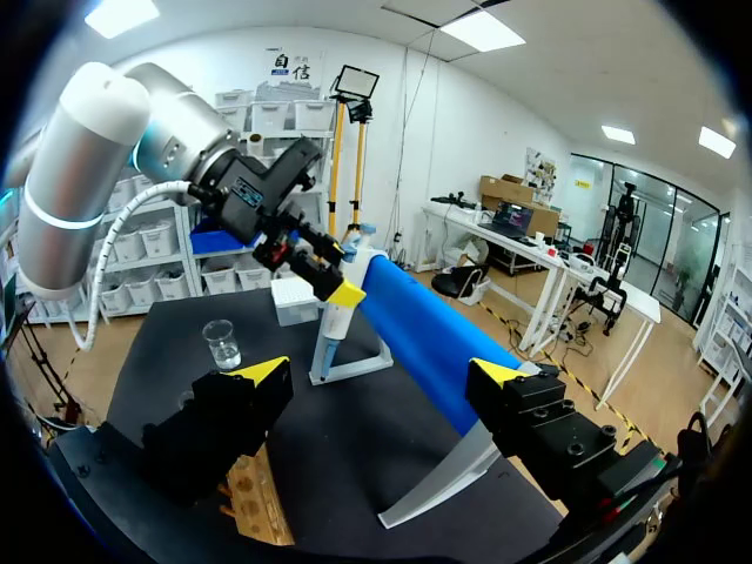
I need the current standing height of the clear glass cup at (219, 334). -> 8 cm
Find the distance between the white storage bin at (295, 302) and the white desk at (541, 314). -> 162 cm
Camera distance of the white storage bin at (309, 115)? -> 145 cm
